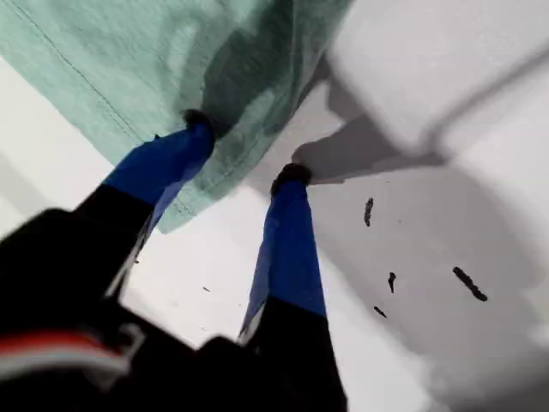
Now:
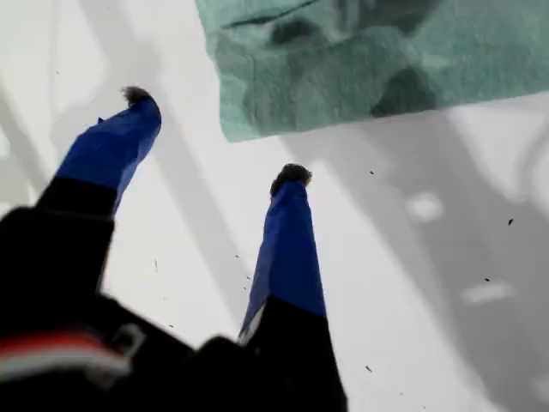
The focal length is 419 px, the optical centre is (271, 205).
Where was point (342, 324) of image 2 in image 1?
[169, 242]
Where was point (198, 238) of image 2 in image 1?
[22, 198]
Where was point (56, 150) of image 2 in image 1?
out of view
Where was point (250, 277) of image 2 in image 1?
hidden
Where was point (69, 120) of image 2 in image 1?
out of view
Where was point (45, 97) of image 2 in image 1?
out of view
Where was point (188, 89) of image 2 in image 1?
out of view
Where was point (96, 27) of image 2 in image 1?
out of view
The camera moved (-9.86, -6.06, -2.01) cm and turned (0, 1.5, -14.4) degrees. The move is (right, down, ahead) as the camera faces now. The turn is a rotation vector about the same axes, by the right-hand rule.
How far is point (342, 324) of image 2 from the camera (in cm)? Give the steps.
In image 1: (169, 242)
Lens distortion: small
With the camera's turn undone = (169, 242) rotated by (0, -1.5, 14.4) degrees = (151, 214)
Disparity in x = 151 − 342 = -191 px
Pixels from centre = 151 − 271 = -120 px
Depth = (focal length × move right − pixels from centre × move ahead) / disparity = (419 × (-9.86) − (-120) × (-2.01)) / (-191) = (-4131.34 − 241.2) / (-191) = -4372.54 / (-191) = 22.9 cm
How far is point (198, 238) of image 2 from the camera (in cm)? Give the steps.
In image 1: (22, 198)
Lens distortion: small
With the camera's turn undone = (22, 198) rotated by (0, -1.5, 14.4) degrees = (17, 134)
Disparity in x = 17 − 198 = -181 px
Pixels from centre = 17 − 271 = -254 px
Depth = (focal length × move right − pixels from centre × move ahead) / disparity = (419 × (-9.86) − (-254) × (-2.01)) / (-181) = (-4131.34 − 510.54) / (-181) = -4641.88 / (-181) = 25.6 cm
